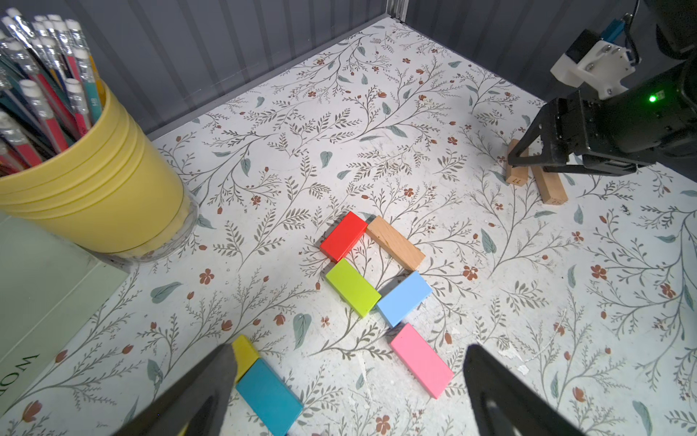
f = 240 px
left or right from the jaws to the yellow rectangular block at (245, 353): Left
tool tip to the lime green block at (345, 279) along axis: 15 cm
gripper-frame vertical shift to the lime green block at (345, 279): 10 cm down
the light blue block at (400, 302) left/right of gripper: Right
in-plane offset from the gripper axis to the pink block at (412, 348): 6 cm right / 13 cm down
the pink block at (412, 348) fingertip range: 18 cm
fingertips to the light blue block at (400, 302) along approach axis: 14 cm
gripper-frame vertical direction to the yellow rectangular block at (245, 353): Down
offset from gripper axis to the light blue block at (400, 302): 6 cm right / 11 cm down
